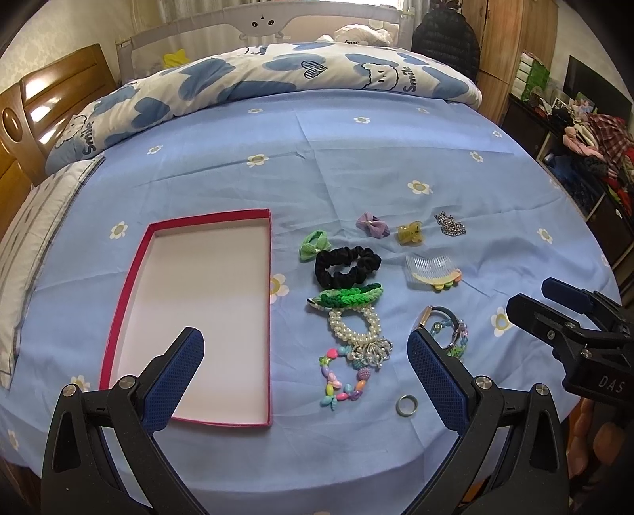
From the camera's point of view, is the rolled blue-and-white quilt seen at (258, 79) or the black scrunchie seen at (346, 266) farther away?
[A] the black scrunchie
[B] the rolled blue-and-white quilt
B

In this picture, how far from the camera is the empty red-rimmed box seen at (131, 285)?
[A] 126.6 centimeters
[B] 266.4 centimeters
[C] 60.1 centimeters
[D] 28.6 centimeters
D

Give the depth of point (125, 368) relative to the camera.
[A] 41.8 centimeters
[B] 22.4 centimeters
[C] 12.0 centimeters
[D] 6.5 centimeters
B

Estimate depth: point (253, 182).
[A] 78.1 centimeters
[B] 23.5 centimeters
[C] 42.9 centimeters
C

What's the camera-distance offset of point (111, 210) beyond point (491, 290)?
[A] 57.5 centimeters
[B] 27.1 centimeters
[C] 12.8 centimeters
C

Say which is more distant from the camera: point (280, 460) or point (462, 304).
[A] point (280, 460)
[B] point (462, 304)
B

Find the distance between point (482, 314) and the camera.
[A] 9.7 centimeters
[B] 25.9 centimeters
[C] 15.8 centimeters
B

